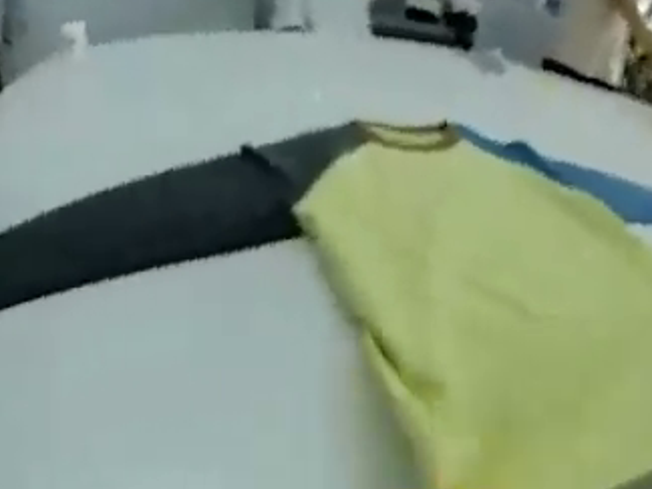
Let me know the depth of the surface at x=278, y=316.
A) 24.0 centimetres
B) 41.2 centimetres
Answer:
A) 24.0 centimetres
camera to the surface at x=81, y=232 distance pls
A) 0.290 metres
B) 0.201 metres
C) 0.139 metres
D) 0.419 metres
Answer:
A) 0.290 metres
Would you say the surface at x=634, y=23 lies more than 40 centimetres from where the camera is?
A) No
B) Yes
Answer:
B) Yes
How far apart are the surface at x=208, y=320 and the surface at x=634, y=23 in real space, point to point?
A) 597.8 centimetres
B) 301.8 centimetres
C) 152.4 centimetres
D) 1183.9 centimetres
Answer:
C) 152.4 centimetres
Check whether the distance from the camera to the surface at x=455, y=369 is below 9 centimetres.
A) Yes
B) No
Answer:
B) No
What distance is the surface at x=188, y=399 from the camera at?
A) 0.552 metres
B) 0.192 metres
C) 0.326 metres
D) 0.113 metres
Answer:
B) 0.192 metres
